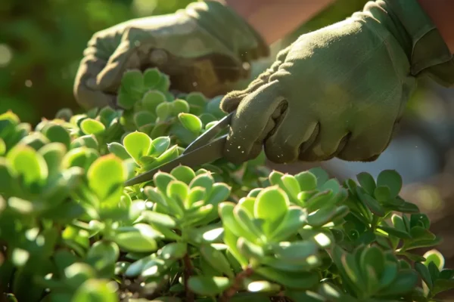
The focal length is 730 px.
- please estimate depth for the green leaf at [290, 278]
Measure in millimeters. No need to be exact.
- 343 millimetres
